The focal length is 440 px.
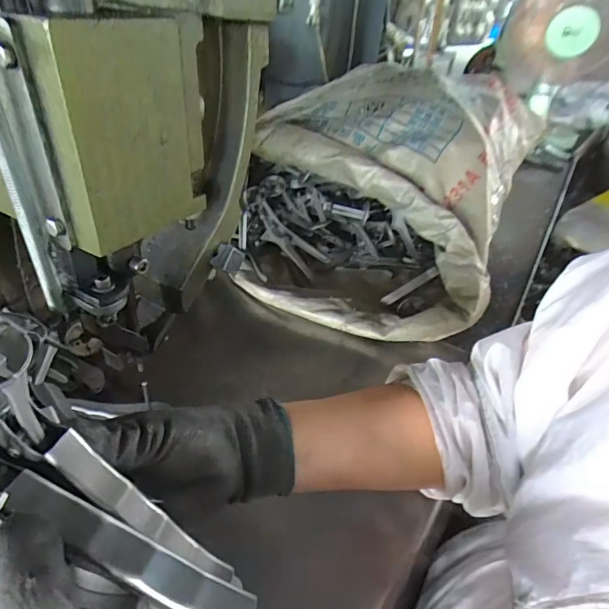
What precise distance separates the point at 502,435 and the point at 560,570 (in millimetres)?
112

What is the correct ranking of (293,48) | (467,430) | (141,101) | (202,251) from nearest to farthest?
1. (141,101)
2. (467,430)
3. (202,251)
4. (293,48)

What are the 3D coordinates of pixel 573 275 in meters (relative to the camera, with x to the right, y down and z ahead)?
(0.173, -0.019, 0.284)

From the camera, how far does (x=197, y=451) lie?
9.97 inches

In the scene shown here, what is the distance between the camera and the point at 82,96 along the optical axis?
21.8 centimetres

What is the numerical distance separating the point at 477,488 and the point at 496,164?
54.3 centimetres

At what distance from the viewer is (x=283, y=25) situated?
0.94 meters

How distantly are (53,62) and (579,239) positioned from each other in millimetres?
1028

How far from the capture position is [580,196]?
1.73 metres

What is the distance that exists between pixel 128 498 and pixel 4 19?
22.3 cm

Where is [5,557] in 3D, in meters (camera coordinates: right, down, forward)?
(-0.097, 0.082, 0.143)

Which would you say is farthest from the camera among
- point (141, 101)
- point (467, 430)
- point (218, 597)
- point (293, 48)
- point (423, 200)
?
point (293, 48)

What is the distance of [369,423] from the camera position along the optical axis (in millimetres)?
314

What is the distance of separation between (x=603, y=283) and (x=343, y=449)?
0.632 feet

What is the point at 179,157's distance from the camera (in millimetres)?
287

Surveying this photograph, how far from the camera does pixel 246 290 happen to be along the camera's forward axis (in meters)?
0.64

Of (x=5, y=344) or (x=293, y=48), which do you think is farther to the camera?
(x=293, y=48)

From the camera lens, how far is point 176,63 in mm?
259

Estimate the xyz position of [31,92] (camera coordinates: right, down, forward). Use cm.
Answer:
(-13.2, -10.3, 21.4)

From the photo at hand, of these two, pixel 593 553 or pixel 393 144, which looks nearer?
pixel 593 553

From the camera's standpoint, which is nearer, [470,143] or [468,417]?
[468,417]

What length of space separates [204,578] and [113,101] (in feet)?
0.76

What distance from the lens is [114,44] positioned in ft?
0.72
